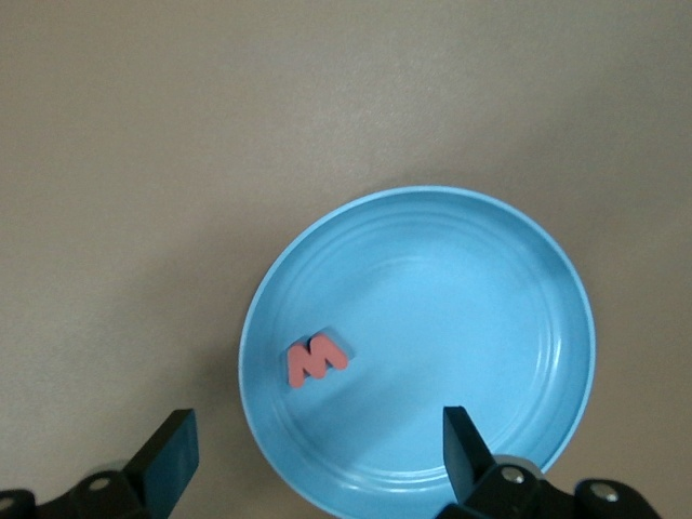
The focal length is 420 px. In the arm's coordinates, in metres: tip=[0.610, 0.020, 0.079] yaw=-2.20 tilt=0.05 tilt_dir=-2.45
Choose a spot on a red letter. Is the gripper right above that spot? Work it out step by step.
Red letter: pixel (310, 361)
Spot straight below the gripper: (321, 349)
Offset right in the picture ≈ -0.006 m
Offset up in the picture ≈ -0.007 m
Picture right, in the arm's axes = (cos(yaw), sin(yaw)) = (cos(-2.20), sin(-2.20)) = (-0.589, -0.808)
Picture up, in the arm's axes = (-sin(yaw), cos(yaw)) = (0.808, -0.589)
Move = offset right × picture right + offset up × picture up = -0.006 × (-0.589, -0.808) + (-0.007) × (0.808, -0.589) = (-0.002, 0.009) m
Target = tip + move = (0.610, 0.020) + (-0.002, 0.009) = (0.608, 0.029) m
Distance to move = √((-0.002)² + 0.009²) = 0.009 m
Lined up (within 0.02 m)? 0.009 < 0.02, so yes
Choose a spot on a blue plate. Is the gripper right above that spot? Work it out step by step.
Blue plate: pixel (452, 303)
Spot straight below the gripper: (321, 349)
Offset right in the picture ≈ 0.077 m
Offset up in the picture ≈ 0.023 m
Picture right, in the arm's axes = (cos(yaw), sin(yaw)) = (cos(-2.20), sin(-2.20)) = (-0.589, -0.808)
Picture up, in the arm's axes = (-sin(yaw), cos(yaw)) = (0.808, -0.589)
Move = offset right × picture right + offset up × picture up = 0.077 × (-0.589, -0.808) + 0.023 × (0.808, -0.589) = (-0.027, -0.076) m
Target = tip + move = (0.610, 0.020) + (-0.027, -0.076) = (0.583, -0.056) m
Distance to move = √((-0.027)² + (-0.076)²) = 0.081 m
Lined up (within 0.02 m)? 0.081 ≥ 0.02, so no
